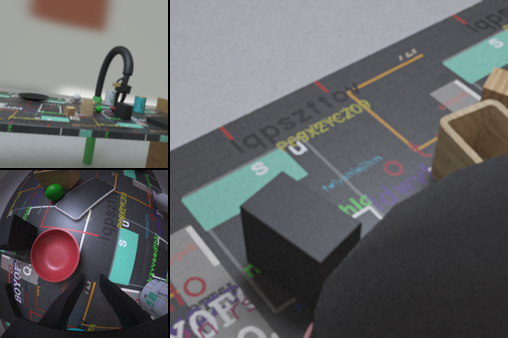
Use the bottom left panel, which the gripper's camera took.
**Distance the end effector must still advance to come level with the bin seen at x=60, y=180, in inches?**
0.6in

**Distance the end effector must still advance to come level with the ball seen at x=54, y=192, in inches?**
0.3in

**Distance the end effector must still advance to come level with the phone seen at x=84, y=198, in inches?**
1.1in

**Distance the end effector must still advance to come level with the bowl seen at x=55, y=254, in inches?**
0.4in

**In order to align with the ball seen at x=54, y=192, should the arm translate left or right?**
Left

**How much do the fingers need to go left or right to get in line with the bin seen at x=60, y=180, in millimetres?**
Left 66mm

